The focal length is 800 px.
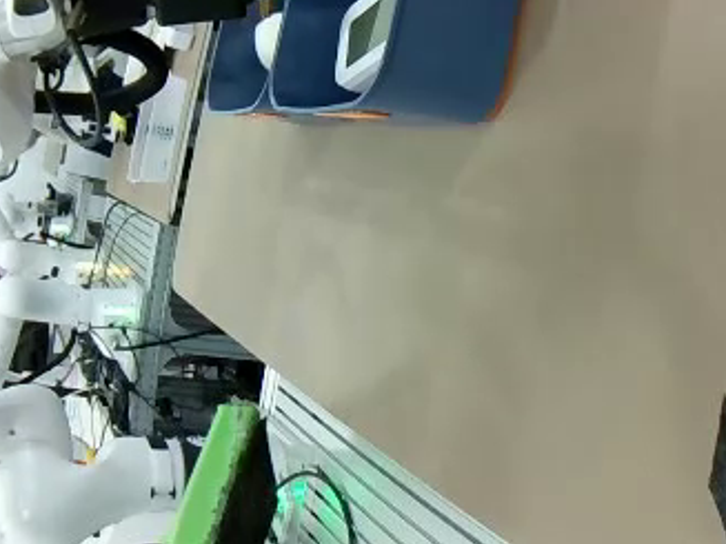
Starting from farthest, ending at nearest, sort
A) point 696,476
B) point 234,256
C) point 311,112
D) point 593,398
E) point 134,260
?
point 134,260 > point 234,256 > point 311,112 > point 593,398 > point 696,476

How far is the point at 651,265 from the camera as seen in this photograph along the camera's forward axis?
0.381 m

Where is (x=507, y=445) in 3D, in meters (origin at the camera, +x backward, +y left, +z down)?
(-0.465, -0.084, 0.103)

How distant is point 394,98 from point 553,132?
99mm

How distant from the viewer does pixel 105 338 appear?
7.064 ft

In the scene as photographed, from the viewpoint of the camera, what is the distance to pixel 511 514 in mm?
452

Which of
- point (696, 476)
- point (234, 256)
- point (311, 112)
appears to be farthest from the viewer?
point (234, 256)

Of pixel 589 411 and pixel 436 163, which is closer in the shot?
pixel 589 411

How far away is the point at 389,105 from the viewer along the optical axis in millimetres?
490

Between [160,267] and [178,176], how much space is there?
25.8cm

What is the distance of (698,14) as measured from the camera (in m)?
0.365

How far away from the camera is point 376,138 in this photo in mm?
659

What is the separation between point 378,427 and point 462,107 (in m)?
0.246

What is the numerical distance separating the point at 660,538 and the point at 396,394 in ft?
0.852

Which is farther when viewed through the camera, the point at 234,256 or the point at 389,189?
the point at 234,256

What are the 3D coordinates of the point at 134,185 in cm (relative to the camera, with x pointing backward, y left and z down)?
(-234.3, 68.9, -25.0)

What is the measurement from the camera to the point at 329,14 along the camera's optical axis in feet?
2.074

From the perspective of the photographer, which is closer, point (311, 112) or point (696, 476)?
point (696, 476)

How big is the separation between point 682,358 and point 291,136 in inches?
22.01

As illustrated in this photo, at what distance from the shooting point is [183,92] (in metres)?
2.103

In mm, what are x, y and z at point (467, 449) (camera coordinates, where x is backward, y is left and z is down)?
(-499, -64, 113)

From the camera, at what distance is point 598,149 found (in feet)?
1.390

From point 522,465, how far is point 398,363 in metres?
0.156
